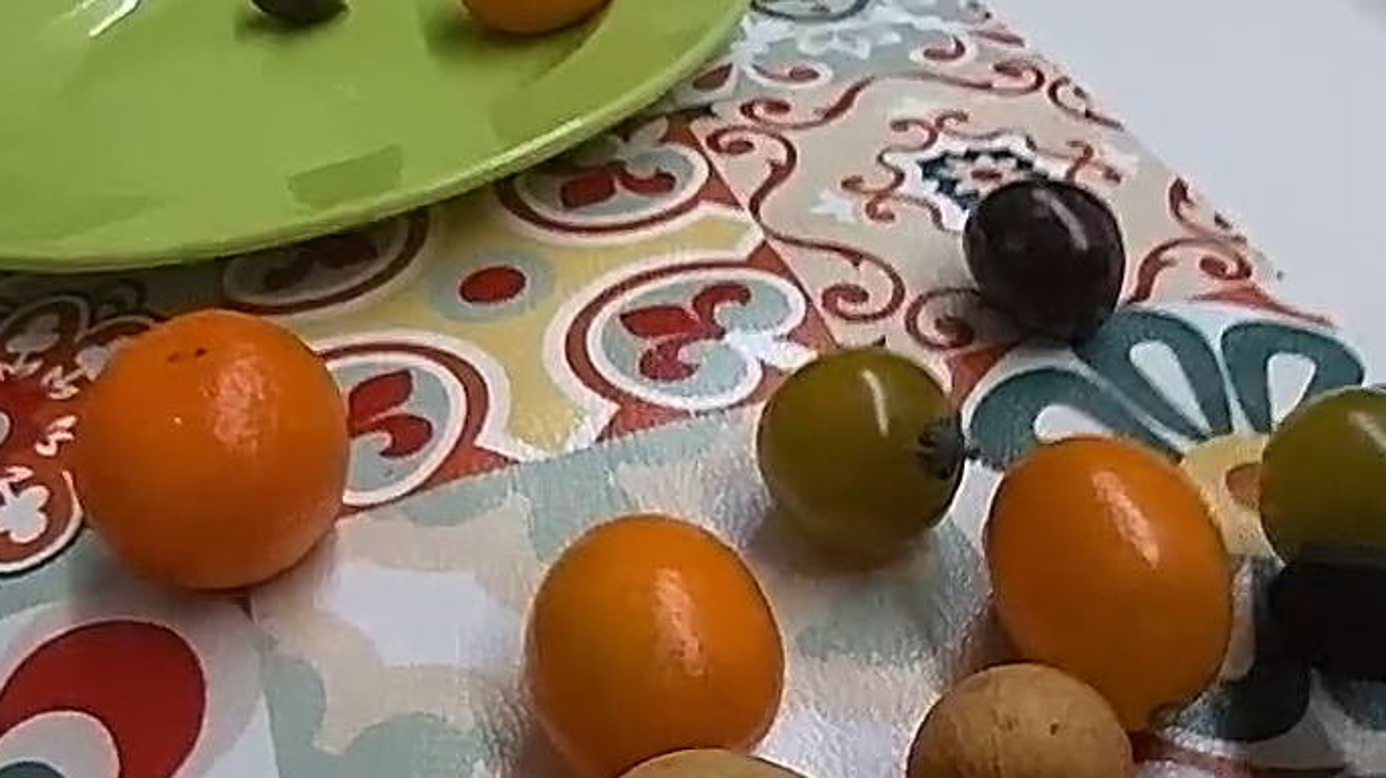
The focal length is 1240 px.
If you covered the half of the photo that doesn't show the small dark fruit at <1037, 242>, which half would stay visible, right or left? right
Should the camera swing right or left to carry the green plate at <107, 105> away from the centre of the view? right
